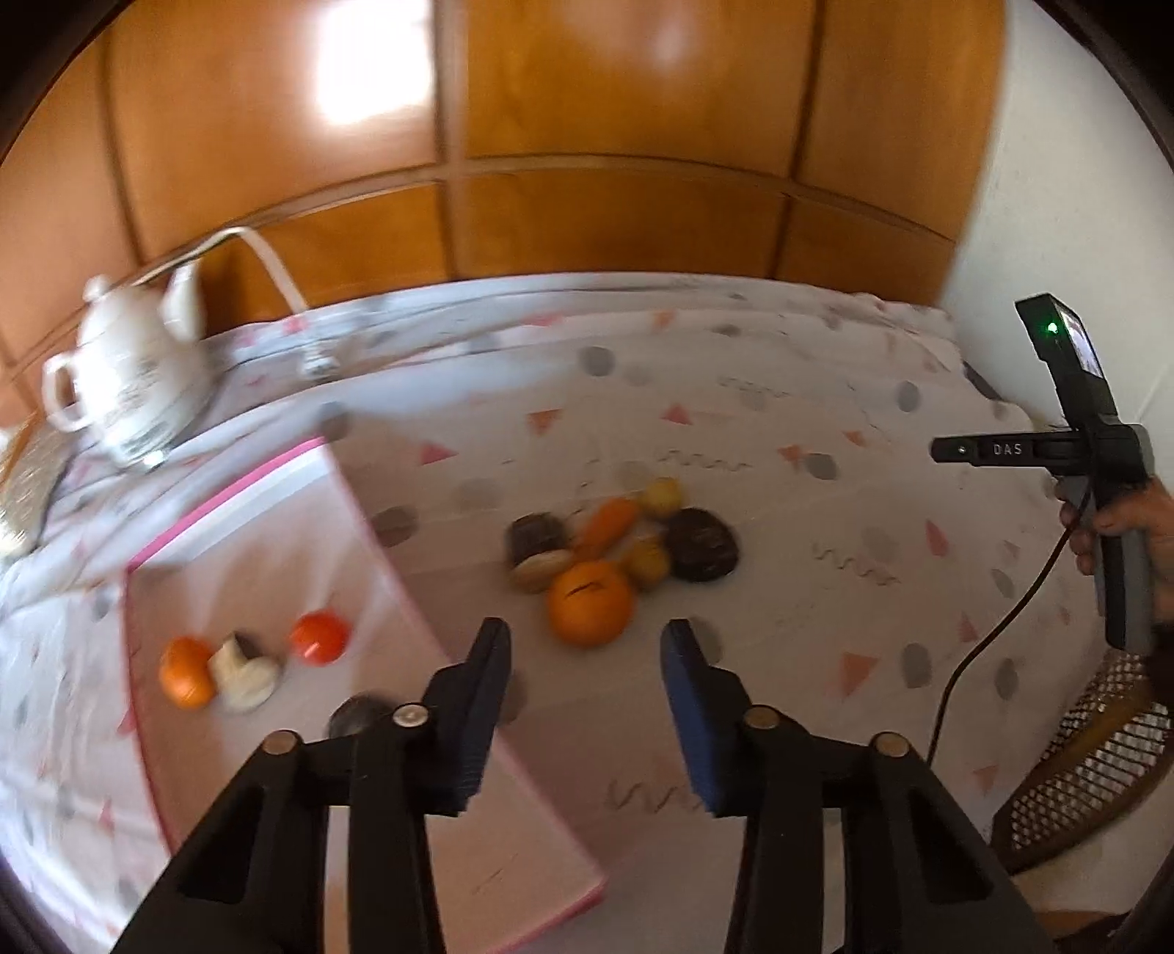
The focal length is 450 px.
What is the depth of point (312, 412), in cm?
29.3
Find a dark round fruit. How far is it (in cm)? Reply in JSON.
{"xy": [701, 542], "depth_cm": 24.2}
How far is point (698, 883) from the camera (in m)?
0.143
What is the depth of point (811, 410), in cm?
36.1
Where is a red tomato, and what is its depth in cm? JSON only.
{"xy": [315, 638], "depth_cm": 18.3}
